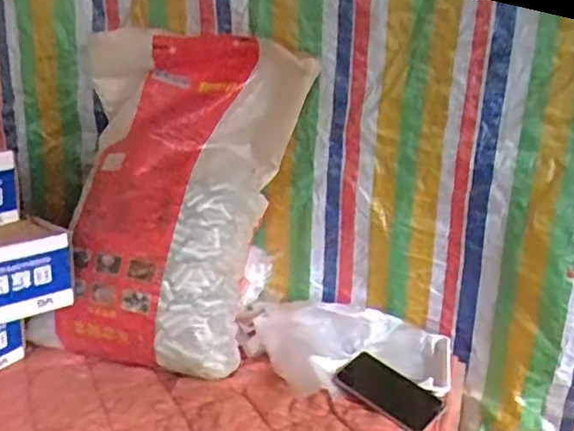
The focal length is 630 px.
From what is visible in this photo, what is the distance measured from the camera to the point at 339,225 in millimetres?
991

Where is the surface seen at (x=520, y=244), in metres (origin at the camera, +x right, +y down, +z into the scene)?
(0.334, 0.041, 0.897)

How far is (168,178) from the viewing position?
0.86m

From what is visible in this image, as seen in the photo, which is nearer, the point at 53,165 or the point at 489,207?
the point at 489,207

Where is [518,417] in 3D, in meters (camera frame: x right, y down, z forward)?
(0.371, 0.324, 1.008)

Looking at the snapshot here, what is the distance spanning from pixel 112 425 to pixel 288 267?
37.9 centimetres

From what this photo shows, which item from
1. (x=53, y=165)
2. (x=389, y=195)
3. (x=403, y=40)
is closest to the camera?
(x=403, y=40)

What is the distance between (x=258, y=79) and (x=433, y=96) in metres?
0.24

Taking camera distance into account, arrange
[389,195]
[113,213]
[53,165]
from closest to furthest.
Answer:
[113,213] → [389,195] → [53,165]

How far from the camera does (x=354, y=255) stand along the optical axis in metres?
1.01

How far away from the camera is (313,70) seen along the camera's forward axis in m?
0.83

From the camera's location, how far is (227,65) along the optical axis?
882 mm

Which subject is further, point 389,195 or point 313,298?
point 313,298

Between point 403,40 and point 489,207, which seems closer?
point 403,40

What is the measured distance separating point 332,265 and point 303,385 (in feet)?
0.73

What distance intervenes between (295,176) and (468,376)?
429 mm

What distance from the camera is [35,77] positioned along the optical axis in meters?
1.00

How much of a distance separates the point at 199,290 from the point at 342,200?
259mm

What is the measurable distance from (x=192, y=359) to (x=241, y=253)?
0.17 meters

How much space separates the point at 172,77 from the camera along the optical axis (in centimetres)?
90.3

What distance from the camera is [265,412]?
0.85 m

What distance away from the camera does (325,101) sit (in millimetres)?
902

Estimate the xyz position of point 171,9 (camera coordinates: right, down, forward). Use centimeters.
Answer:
(-16.9, -29.9, 91.2)
